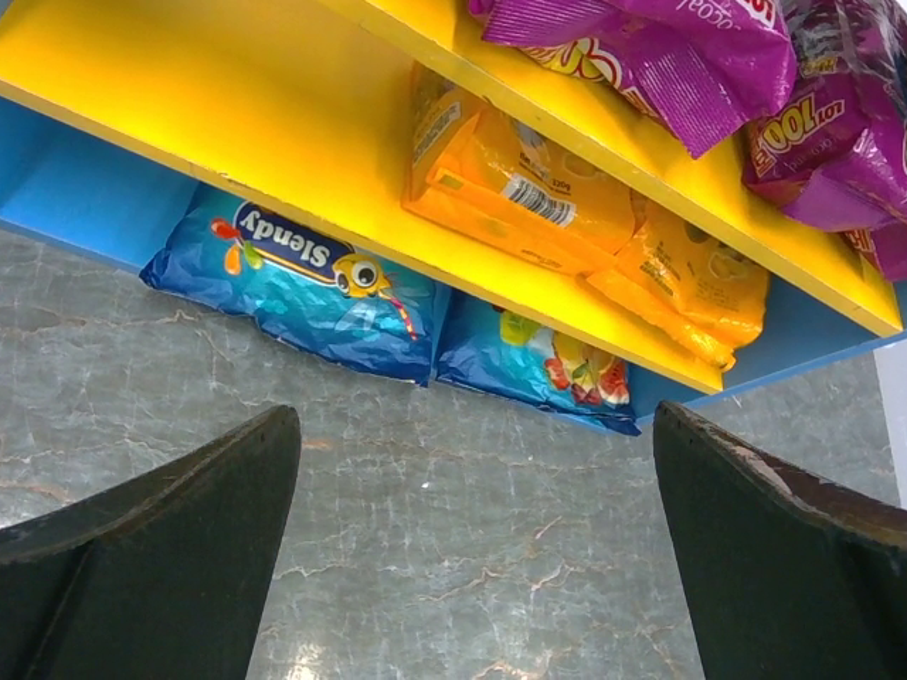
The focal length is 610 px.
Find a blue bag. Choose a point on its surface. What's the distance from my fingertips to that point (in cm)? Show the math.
Where the fingertips would meet: at (473, 418), depth ≈ 14.9 cm
Blue bag: at (340, 303), depth ≈ 43.3 cm
Ahead = object depth - fingertip depth = 43.3 - 14.9 = 28.4 cm
Right of the fingertips ≈ -9.7 cm
Down from the fingertips ≈ -4.5 cm
Distance = sqrt(ahead^2 + right^2 + down^2) = sqrt(28.4^2 + (-9.7)^2 + (-4.5)^2) = 30.3 cm
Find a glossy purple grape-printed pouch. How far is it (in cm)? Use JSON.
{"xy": [858, 162], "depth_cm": 26.6}
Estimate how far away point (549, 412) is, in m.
0.56
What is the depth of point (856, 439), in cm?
84.4
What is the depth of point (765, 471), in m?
0.10
